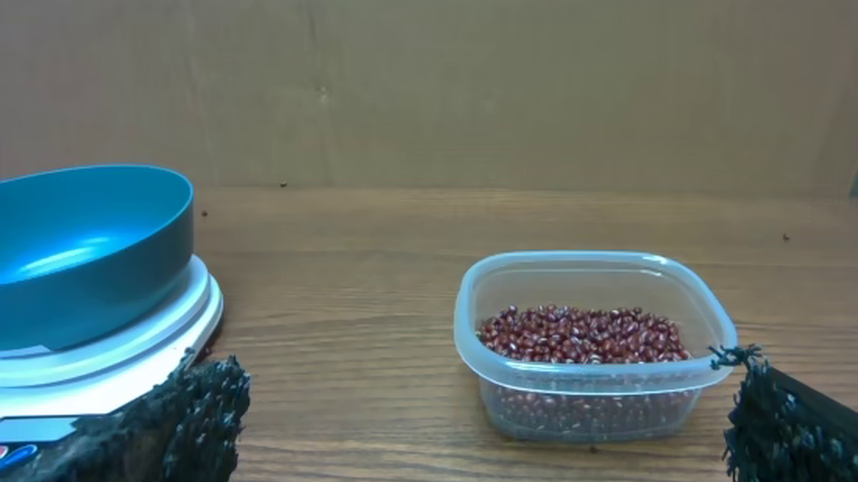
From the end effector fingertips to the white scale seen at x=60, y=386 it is 33.5 centimetres.
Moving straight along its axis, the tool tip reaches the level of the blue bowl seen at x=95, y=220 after 28.0 centimetres.
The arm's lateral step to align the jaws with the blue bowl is 31.6 centimetres left.
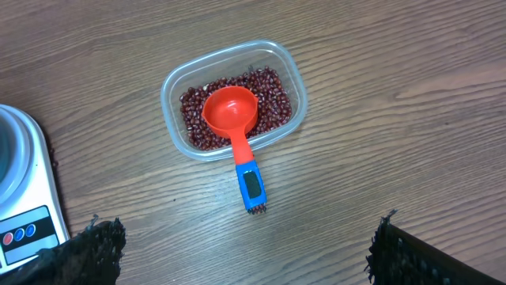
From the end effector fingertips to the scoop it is 24.3 centimetres.
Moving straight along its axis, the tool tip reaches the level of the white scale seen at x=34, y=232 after 16.9 centimetres.
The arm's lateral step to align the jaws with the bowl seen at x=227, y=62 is 3.0 centimetres left.
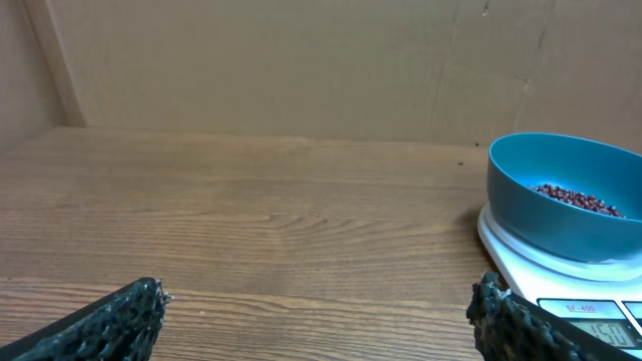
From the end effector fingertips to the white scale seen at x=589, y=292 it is 30.3 centimetres.
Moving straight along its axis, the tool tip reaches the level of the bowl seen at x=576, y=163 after 27.2 centimetres.
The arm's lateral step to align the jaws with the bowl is 29.3 centimetres right.
